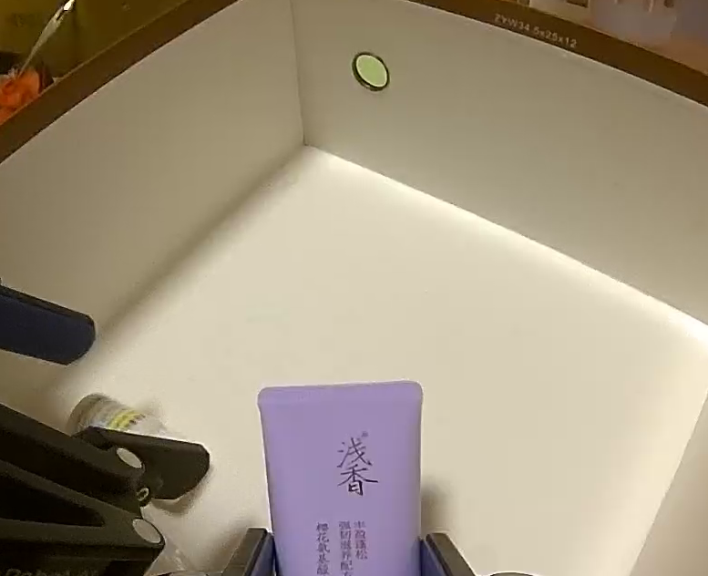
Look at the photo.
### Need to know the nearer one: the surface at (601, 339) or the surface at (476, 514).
The surface at (476, 514)

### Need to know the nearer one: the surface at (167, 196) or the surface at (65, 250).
The surface at (65, 250)

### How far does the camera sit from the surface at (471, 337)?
281 mm

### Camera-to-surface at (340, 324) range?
289 mm

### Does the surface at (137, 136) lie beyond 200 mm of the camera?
Yes

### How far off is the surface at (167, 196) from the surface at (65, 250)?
58 mm

